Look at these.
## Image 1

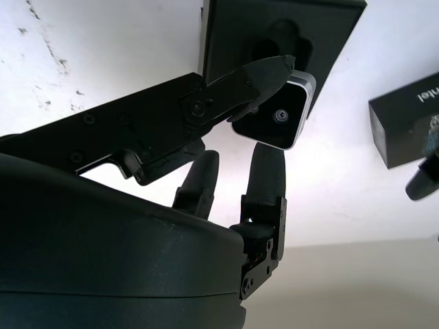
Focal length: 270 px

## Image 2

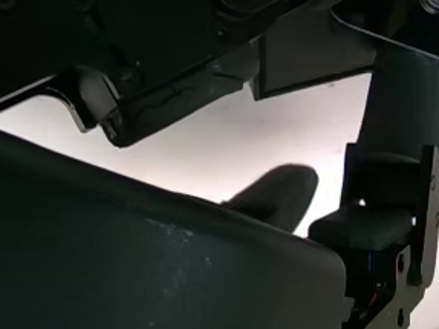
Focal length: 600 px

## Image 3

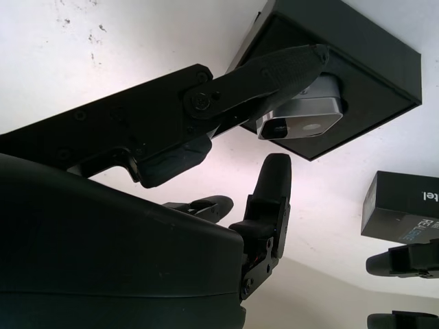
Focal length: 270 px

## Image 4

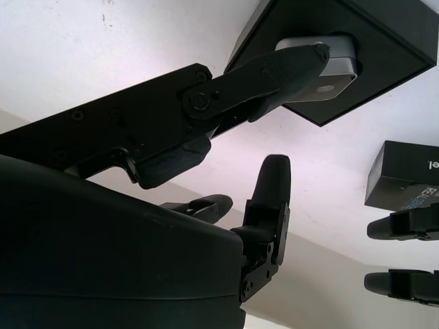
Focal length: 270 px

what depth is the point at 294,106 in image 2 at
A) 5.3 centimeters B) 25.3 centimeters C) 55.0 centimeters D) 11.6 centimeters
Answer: B)
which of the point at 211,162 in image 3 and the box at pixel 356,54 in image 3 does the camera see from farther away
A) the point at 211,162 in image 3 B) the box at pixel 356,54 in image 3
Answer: A)
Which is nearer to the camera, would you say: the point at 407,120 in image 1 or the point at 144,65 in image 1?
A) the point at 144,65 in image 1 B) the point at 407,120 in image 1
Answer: A)
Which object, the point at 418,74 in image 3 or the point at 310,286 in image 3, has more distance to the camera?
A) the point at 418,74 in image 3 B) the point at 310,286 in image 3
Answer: B)
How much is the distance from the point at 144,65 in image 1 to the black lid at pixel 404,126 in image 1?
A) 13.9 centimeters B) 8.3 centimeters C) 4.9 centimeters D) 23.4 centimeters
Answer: D)
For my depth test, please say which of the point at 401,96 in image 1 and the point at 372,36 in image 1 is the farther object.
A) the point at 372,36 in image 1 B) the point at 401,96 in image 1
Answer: B)
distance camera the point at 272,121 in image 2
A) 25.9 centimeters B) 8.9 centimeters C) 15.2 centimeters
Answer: A)
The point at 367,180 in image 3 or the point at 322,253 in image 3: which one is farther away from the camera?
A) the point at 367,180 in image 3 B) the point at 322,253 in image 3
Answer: B)
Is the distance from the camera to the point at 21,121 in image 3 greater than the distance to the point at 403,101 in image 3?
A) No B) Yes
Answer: B)
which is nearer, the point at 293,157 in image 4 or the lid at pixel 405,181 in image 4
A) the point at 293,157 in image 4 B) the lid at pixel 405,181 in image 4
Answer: B)
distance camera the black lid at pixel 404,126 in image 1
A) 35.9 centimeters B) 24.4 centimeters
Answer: B)
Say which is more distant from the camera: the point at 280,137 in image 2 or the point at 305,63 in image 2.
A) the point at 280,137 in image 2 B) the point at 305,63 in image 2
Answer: A)
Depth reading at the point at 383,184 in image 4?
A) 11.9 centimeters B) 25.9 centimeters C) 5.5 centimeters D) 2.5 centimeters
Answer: B)
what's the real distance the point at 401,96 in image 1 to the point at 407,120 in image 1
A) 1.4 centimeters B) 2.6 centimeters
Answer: B)
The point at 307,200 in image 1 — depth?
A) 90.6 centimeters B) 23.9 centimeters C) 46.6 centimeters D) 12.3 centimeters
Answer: C)
